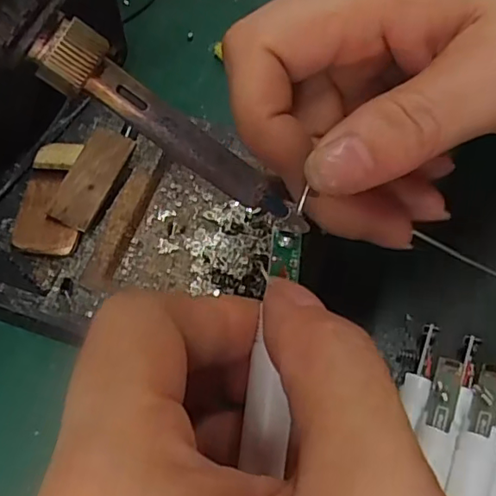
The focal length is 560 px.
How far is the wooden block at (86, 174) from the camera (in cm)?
21.1
